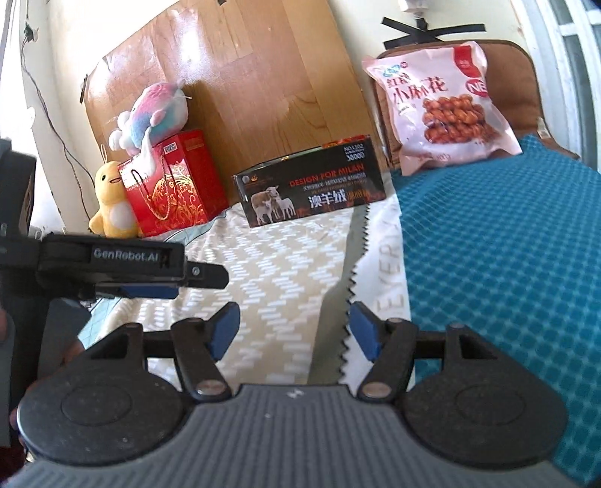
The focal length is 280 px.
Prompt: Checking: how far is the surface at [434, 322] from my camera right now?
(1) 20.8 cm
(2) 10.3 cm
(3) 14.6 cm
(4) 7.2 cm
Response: (3) 14.6 cm

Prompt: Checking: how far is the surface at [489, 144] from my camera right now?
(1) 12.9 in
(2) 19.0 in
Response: (1) 12.9 in

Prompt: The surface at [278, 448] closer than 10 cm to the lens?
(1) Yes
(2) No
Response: (1) Yes

